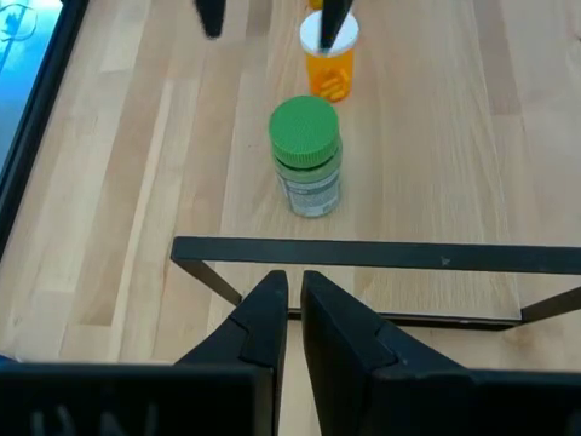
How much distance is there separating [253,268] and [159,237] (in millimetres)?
124

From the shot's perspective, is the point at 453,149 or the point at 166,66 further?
the point at 166,66

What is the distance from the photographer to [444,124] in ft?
1.12

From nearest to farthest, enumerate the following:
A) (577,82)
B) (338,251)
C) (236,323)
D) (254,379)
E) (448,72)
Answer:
(254,379)
(236,323)
(338,251)
(448,72)
(577,82)

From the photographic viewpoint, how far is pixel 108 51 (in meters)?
0.50

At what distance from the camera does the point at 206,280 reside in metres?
0.23

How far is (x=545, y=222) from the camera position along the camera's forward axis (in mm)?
344

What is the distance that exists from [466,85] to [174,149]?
29.1cm

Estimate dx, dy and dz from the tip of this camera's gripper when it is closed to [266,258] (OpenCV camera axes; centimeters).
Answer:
(-1.2, -0.2, 6.6)

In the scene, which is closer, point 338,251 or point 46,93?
point 338,251

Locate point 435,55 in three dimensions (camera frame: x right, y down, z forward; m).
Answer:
(0.132, -0.150, 0.372)

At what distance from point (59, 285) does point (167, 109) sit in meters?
0.22

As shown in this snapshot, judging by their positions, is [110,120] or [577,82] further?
[110,120]

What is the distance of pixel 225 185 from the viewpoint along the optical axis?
39.6 centimetres

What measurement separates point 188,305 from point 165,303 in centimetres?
2.3

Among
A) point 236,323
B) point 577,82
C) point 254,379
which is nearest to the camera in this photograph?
point 254,379

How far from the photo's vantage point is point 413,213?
31.4cm

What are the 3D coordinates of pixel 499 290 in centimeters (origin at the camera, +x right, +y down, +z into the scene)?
(14.4, 5.0, 28.3)

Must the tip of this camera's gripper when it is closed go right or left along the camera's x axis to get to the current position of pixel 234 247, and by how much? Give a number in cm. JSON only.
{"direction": "left", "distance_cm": 2.7}

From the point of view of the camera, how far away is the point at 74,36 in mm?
515

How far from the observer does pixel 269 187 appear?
341 mm

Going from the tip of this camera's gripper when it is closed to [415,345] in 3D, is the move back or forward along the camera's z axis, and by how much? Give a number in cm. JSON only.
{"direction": "back", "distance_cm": 4.3}

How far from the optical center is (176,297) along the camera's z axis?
0.36 m

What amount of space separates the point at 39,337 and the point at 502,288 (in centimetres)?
40.1

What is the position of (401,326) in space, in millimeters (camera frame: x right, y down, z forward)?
(86, 85, 315)

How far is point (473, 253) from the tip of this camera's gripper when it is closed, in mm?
91

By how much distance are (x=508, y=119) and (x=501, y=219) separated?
0.14 m
